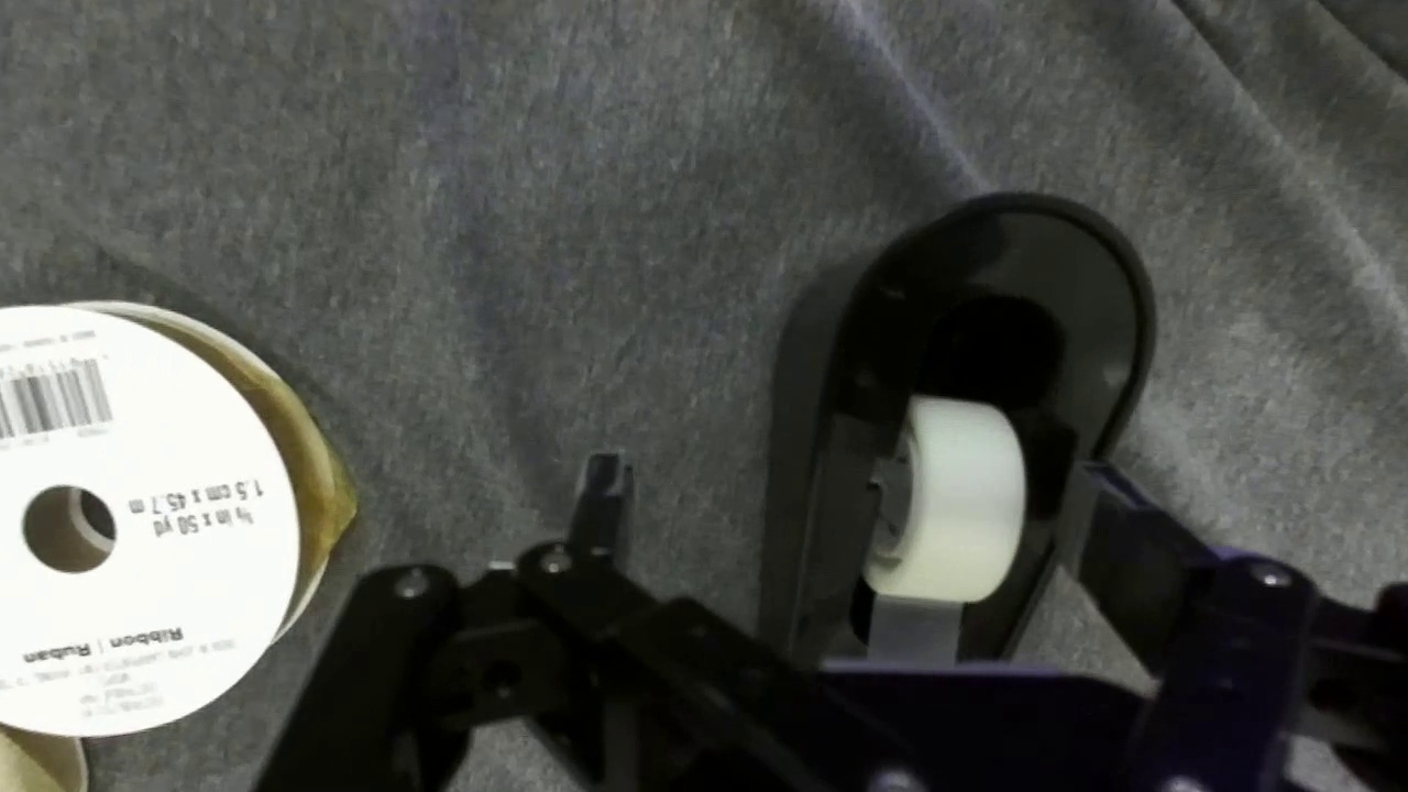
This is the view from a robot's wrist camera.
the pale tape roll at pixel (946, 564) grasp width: 2.2 cm.
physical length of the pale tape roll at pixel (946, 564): 4.0 cm.
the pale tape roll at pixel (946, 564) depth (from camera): 15.6 cm.
